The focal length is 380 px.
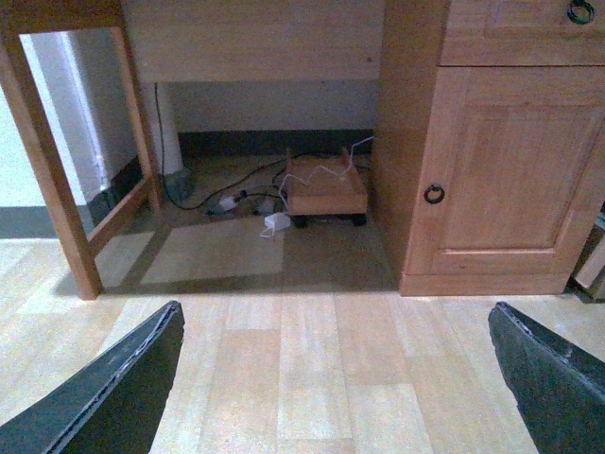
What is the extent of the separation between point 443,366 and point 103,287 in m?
0.835

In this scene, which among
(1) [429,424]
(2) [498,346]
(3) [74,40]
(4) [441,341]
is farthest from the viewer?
(3) [74,40]

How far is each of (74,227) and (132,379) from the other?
903 millimetres

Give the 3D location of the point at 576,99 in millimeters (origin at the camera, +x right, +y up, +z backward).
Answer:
(519, 250, -707)

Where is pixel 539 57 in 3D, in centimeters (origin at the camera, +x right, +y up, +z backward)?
(42.5, 31.3, -67.0)

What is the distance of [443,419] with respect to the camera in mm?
654

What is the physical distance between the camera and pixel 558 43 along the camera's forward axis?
65.7 centimetres

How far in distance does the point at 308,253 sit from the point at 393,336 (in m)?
0.367

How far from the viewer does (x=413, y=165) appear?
830 mm

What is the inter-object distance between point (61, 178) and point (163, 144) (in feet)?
1.845

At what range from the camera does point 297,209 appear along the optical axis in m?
1.256

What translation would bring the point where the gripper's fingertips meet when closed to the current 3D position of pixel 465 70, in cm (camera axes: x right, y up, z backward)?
(28.9, 31.7, -58.2)

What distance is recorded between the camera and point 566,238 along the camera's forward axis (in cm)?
85.9

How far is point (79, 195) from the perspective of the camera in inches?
43.85

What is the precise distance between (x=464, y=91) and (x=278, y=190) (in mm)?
868

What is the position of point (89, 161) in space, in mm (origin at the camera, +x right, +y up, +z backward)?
(-649, 214, -1137)

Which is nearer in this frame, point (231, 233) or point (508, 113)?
point (508, 113)

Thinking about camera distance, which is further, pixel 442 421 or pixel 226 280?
pixel 226 280

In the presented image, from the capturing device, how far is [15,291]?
950mm

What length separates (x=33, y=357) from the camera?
76.8cm

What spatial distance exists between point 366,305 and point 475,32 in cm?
60.3

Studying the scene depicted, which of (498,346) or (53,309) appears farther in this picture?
(53,309)

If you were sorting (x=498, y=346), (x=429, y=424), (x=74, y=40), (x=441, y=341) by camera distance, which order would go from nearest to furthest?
(x=498, y=346), (x=429, y=424), (x=441, y=341), (x=74, y=40)

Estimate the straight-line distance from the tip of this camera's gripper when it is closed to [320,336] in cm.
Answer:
75.4

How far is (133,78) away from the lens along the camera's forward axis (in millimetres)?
1091

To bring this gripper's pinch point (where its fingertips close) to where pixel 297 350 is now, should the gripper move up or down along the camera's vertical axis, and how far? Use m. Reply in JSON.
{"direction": "down", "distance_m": 0.227}

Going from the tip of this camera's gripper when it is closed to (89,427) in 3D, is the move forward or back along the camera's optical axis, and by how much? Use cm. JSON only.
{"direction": "back", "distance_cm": 3.7}
